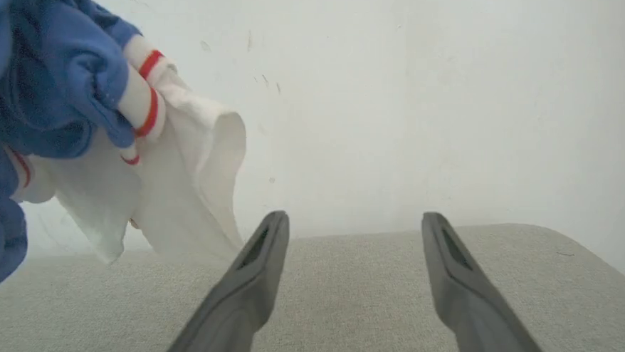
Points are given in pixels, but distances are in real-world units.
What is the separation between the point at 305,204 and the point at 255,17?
298 mm

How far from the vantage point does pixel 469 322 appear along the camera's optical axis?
0.234 ft

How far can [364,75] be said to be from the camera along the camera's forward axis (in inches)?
20.76

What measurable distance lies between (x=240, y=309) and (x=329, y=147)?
0.499m

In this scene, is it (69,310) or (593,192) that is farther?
(593,192)

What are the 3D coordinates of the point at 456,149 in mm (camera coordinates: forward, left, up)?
(571, -241, 43)

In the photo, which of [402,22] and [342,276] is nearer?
[342,276]

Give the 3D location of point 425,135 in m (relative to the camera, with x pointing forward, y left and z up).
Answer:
(0.561, -0.183, 0.065)

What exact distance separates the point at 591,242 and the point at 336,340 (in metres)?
0.641

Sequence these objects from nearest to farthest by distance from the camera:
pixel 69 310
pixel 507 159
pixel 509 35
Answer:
pixel 69 310 → pixel 509 35 → pixel 507 159

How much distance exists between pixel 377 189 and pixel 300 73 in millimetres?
228

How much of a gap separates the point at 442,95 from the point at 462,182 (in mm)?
160

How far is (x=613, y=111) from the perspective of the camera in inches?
21.40

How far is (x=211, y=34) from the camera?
512 millimetres

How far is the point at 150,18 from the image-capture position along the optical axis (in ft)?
1.663

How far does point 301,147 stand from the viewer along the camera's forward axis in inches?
22.49

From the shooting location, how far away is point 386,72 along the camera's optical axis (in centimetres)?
52.5

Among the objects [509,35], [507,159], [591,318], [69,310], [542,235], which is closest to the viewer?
[591,318]

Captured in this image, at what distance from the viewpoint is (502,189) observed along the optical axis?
598 mm

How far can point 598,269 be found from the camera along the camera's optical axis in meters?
0.371

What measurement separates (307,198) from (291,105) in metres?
0.159

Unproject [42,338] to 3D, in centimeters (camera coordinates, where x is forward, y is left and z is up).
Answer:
(32.5, 23.4, -14.1)

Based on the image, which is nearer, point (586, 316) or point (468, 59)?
point (586, 316)
